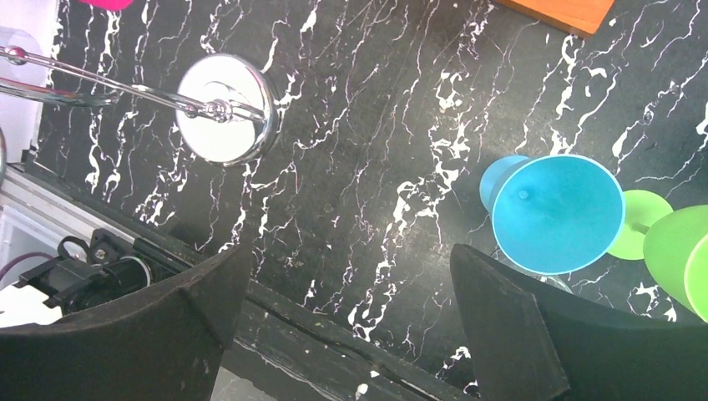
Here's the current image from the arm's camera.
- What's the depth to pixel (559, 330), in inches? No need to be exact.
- 3 inches or so.
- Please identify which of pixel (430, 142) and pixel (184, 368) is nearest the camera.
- The nearer one is pixel (184, 368).
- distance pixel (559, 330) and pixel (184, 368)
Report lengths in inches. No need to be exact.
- The distance is about 3 inches.
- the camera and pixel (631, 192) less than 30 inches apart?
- yep
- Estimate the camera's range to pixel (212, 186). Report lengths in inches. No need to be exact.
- The depth is 20 inches.
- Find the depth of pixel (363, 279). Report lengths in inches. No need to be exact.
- Pixel (363, 279) sits about 18 inches away.
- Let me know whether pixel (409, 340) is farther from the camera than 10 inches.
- yep
